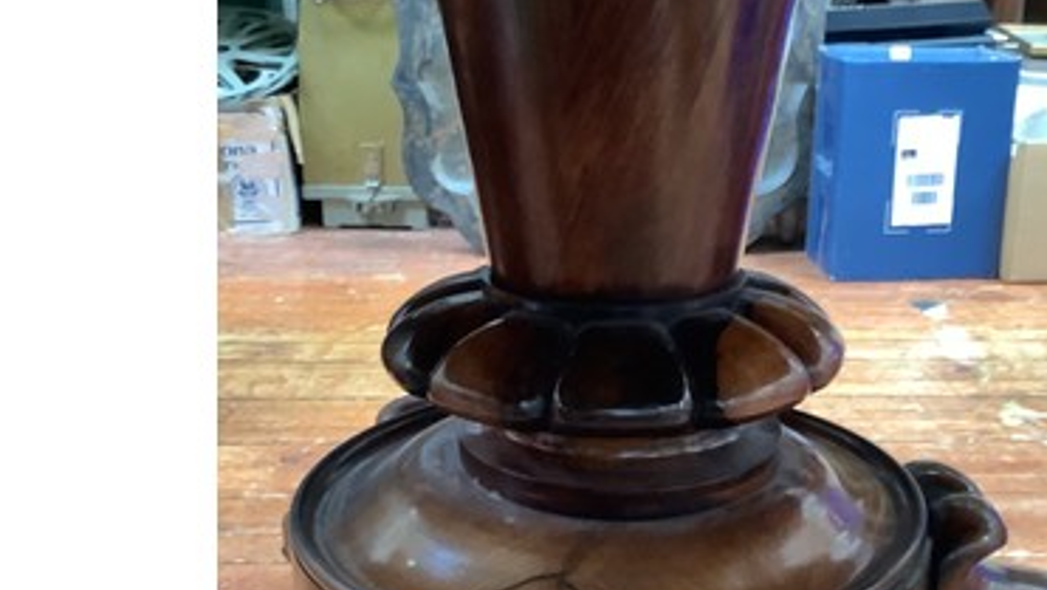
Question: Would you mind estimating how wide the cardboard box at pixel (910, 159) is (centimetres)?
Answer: I'd estimate 33.5 centimetres.

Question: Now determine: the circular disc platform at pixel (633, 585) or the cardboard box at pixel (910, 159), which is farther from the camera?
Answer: Looks like the cardboard box.

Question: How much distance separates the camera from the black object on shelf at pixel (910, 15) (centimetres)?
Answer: The camera is 328.3 centimetres from the black object on shelf at pixel (910, 15).

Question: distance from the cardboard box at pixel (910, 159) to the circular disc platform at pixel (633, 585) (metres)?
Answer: approx 1.674 metres

